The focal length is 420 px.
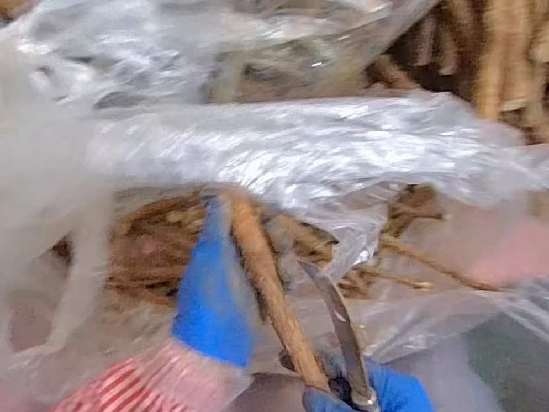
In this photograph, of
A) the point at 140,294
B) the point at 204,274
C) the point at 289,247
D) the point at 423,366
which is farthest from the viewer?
the point at 423,366

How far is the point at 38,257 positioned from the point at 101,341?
115 mm

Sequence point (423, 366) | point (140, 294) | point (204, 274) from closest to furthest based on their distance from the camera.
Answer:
point (204, 274) → point (140, 294) → point (423, 366)

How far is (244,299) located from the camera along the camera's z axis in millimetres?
321

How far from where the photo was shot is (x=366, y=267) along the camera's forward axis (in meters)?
0.495

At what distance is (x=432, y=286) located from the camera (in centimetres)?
46.9

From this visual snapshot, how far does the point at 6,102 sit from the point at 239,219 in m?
0.215

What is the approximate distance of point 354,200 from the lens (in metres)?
0.268

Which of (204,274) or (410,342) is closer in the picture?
(204,274)

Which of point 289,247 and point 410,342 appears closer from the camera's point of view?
point 289,247

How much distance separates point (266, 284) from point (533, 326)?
0.246 meters

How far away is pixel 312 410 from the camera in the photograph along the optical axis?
295mm

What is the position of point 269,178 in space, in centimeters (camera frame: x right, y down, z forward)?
(-0.3, -1.6, 24.5)

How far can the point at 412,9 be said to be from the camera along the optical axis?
429 mm

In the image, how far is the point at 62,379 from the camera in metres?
0.413

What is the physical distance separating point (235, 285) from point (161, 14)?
0.231 meters

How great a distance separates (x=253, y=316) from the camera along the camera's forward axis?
32.6cm

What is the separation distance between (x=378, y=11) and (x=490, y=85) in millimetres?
152

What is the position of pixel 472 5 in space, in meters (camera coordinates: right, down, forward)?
(0.216, -0.219, 0.456)

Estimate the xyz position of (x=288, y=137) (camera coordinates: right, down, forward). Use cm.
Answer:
(0.8, -4.0, 24.5)

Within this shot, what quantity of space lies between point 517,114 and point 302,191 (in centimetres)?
31.9

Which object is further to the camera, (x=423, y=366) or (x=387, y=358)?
(x=423, y=366)

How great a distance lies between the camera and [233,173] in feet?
0.790
